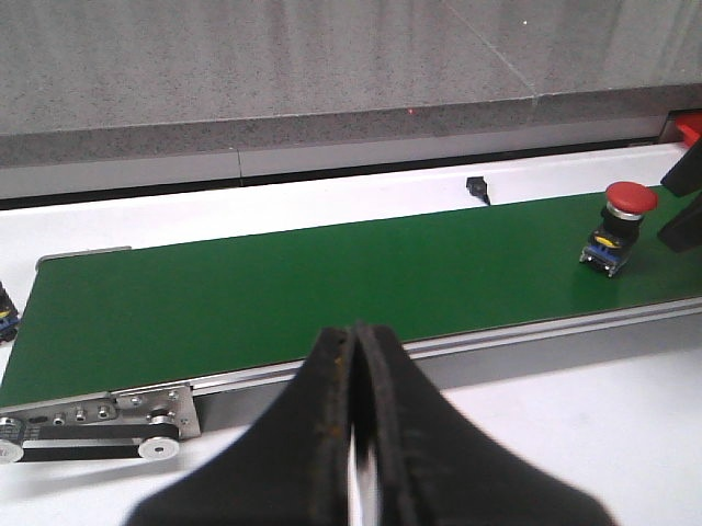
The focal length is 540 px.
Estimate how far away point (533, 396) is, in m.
0.453
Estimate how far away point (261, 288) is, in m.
0.448
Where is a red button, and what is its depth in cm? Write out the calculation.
Location: (630, 197)
Endpoints: (607, 198), (657, 198)
Apparent span = 657 − 607 = 50 px
True span ≈ 3.8 cm
Depth = focal length × true span / apparent span = 540 × 3.8 / 50 = 41.0 cm
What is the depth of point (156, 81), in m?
0.677
